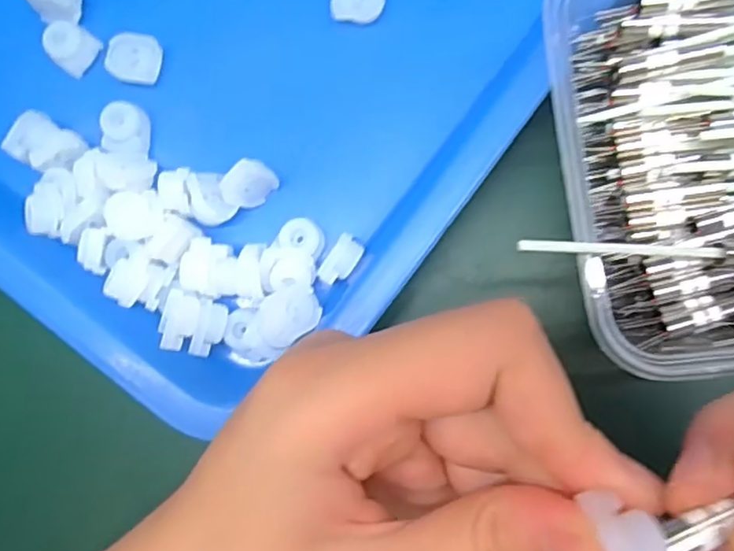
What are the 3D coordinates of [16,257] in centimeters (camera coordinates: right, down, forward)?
(-11.8, -0.6, 21.9)

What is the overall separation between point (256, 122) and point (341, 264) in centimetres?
6.9

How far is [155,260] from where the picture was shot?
0.216 m

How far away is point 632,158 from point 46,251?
19.7 centimetres

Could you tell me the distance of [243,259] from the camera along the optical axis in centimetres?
21.3

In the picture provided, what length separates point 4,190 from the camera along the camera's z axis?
24.1cm

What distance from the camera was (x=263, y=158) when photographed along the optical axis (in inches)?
9.34

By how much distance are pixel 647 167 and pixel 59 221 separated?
19.5 cm

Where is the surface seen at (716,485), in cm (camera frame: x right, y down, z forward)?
(5.8, 3.5, 9.9)

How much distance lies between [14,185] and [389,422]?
0.203 m

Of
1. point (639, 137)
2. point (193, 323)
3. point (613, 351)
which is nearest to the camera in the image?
point (613, 351)

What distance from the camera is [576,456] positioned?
10.5 cm

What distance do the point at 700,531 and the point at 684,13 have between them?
0.143 m

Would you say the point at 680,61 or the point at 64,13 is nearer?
the point at 680,61

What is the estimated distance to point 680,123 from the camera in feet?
0.576

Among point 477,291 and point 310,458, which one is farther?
point 477,291

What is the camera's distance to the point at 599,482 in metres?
0.105

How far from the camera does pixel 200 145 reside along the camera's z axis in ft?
0.772

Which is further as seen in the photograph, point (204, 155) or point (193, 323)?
point (204, 155)

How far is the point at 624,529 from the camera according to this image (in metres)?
0.096

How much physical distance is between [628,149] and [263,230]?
12.6 cm

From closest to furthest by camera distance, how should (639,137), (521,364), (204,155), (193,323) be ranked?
(521,364) → (639,137) → (193,323) → (204,155)

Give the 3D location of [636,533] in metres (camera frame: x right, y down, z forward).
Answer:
(0.042, 0.040, 0.095)
